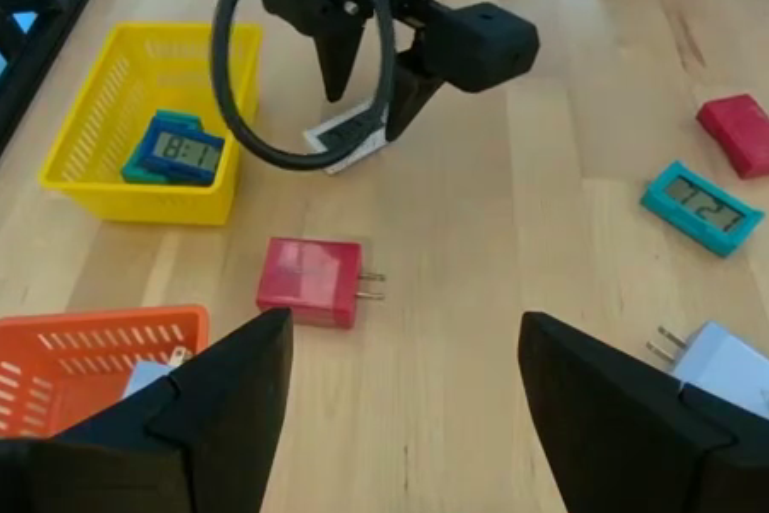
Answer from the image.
- In the image, should the yellow bin at 149,79 move up or down to reach the orange bin at 58,360?
= down
- Which lateral direction in the image, right or left, should the yellow bin at 149,79 be shifted to align with the gripper?
= right
- which one's farther from the fingertips, the blue clock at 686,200 or the red plug block at 763,154?
= red plug block
- To get the red plug block at 763,154 over to the orange bin at 58,360, would it have to go right or left in the image?
= left
